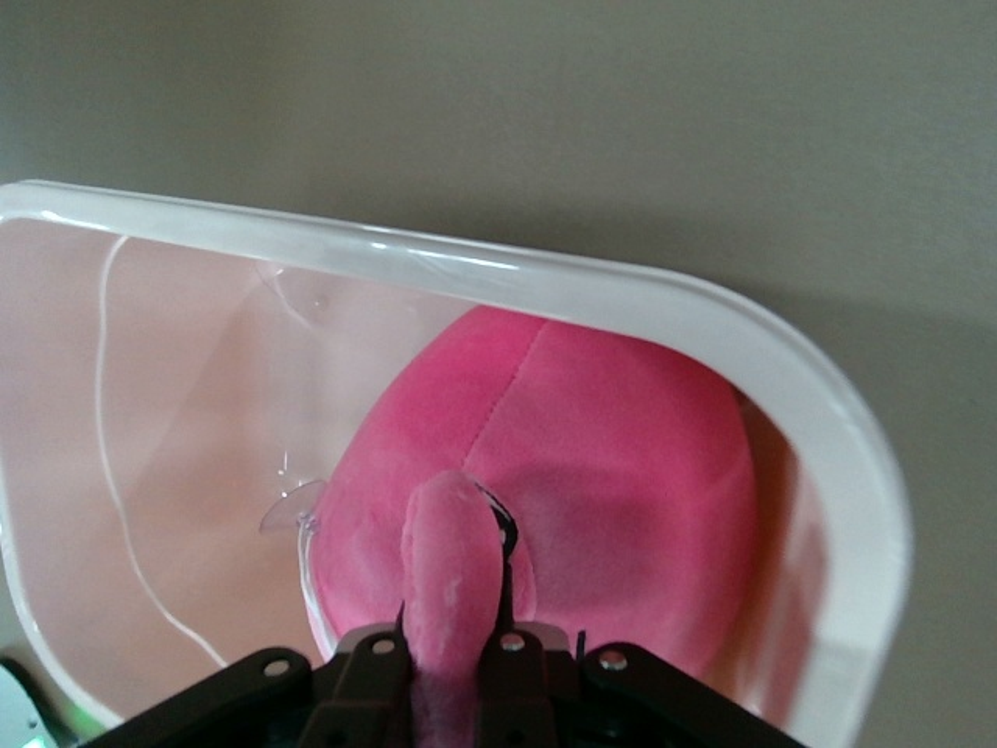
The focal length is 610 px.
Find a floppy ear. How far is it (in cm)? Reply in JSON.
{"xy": [452, 538], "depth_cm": 12.7}
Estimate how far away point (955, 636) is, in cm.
24.0
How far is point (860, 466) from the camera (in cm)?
10.8
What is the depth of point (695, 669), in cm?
18.2
